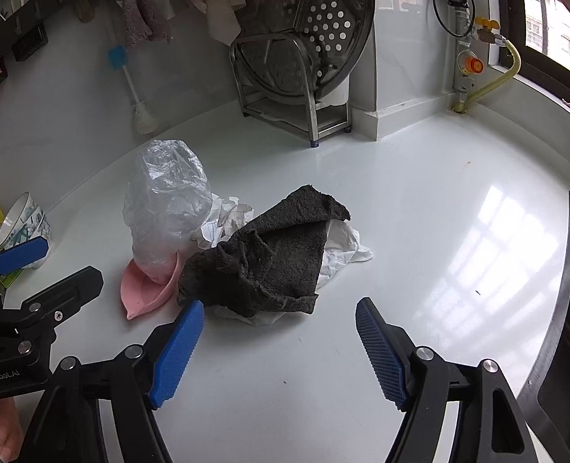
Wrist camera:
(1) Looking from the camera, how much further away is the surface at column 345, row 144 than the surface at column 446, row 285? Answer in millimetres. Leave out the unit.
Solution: 161
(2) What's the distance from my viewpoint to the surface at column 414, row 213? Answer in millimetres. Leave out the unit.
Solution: 232
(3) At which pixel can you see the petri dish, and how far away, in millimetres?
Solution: No petri dish in view
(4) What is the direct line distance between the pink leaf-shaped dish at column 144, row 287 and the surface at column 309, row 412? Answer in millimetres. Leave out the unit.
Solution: 189
